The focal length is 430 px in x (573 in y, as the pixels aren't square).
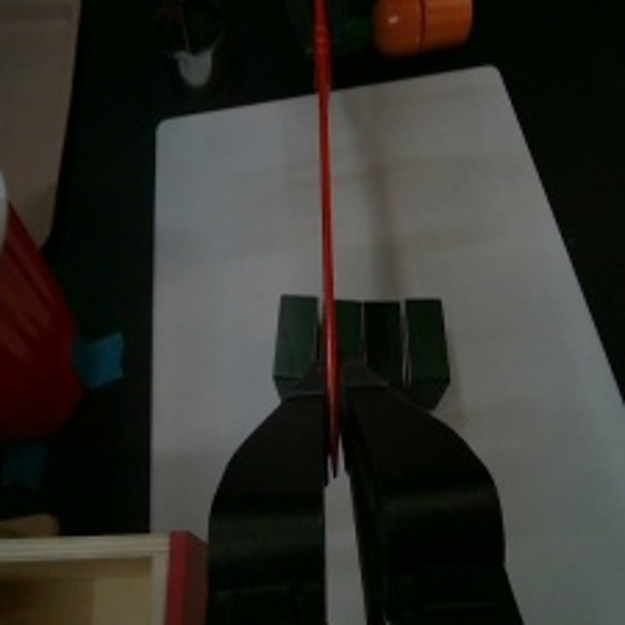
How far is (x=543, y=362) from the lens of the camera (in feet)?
0.76

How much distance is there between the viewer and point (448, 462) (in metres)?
0.08

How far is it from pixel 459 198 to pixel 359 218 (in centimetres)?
6.6

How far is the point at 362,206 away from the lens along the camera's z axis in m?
0.28

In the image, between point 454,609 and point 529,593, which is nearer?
point 454,609

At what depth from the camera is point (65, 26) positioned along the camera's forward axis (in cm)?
37.0

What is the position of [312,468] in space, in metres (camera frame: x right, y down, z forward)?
(0.000, 0.022, 0.081)

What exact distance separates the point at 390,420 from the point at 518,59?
0.32 metres

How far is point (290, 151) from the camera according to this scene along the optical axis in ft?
0.97

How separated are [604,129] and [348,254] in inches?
7.78

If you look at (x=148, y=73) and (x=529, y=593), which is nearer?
(x=529, y=593)

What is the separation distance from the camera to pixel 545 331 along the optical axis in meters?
0.24

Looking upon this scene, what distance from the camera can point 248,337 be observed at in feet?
0.80

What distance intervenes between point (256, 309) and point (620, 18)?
0.35m

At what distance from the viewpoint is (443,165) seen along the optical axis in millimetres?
287

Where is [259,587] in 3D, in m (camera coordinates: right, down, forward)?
(-0.009, 0.034, 0.071)

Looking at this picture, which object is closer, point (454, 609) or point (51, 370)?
point (454, 609)

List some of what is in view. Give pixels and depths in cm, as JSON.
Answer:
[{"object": "toy sushi roll", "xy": [390, 345], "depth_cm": 21.5}]
